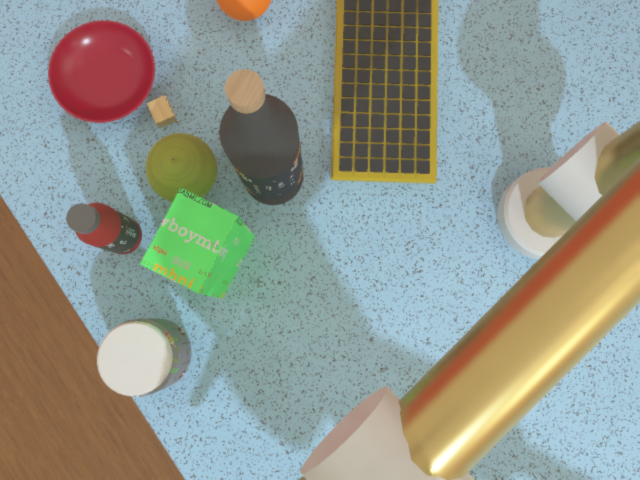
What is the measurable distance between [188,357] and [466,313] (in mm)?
337

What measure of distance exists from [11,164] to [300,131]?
365 mm

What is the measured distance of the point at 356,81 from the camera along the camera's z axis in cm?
78.9

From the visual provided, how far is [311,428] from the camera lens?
750 mm

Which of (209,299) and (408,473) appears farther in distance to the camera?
(209,299)

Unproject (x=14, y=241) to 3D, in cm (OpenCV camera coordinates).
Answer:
(-83.1, 0.4, 171.2)

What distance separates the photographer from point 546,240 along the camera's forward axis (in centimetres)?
74.2

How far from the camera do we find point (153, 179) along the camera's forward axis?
723 millimetres

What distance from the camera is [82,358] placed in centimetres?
167.3

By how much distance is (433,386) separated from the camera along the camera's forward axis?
409 mm

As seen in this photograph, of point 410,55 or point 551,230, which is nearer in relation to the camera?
point 551,230

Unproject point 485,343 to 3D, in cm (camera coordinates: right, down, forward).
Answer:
(10.6, 6.6, 40.2)

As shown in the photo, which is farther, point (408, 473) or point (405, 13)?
point (405, 13)

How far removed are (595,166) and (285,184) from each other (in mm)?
312

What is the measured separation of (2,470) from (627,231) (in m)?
1.720

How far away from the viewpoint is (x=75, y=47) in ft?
2.607

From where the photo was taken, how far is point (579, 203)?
1.917 ft
